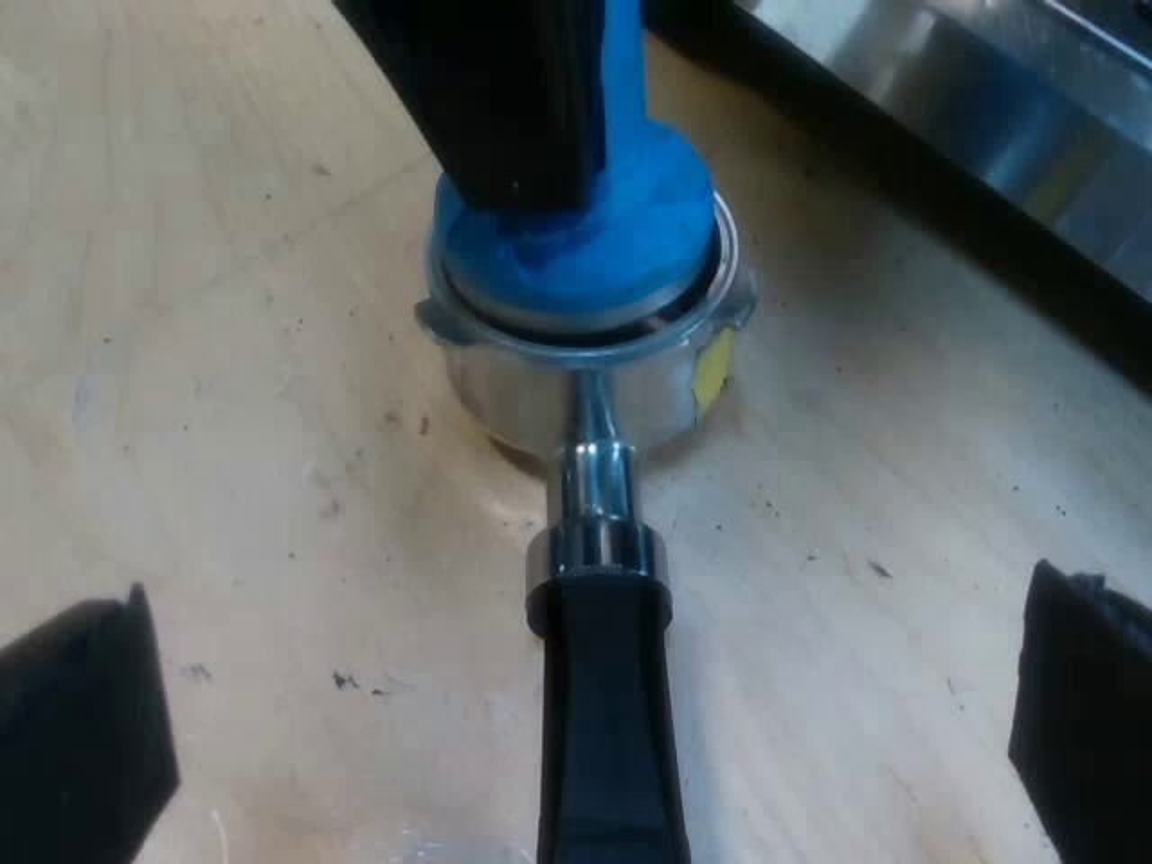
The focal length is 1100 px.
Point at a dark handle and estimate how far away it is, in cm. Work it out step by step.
Pixel: (609, 787)
Edge pixels: (545, 722), (670, 718)
Size in pixels = sqrt((670 - 545)^2 + (722 - 718)^2) = 125 px
Physical size ≈ 2.0 cm
Distance from the camera = focal length * physical size / size in pixels = 1100 * 2.0 / 125 = 17.6 cm
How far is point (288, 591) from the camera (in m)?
0.210
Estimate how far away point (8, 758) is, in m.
0.075
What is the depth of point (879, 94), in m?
0.249
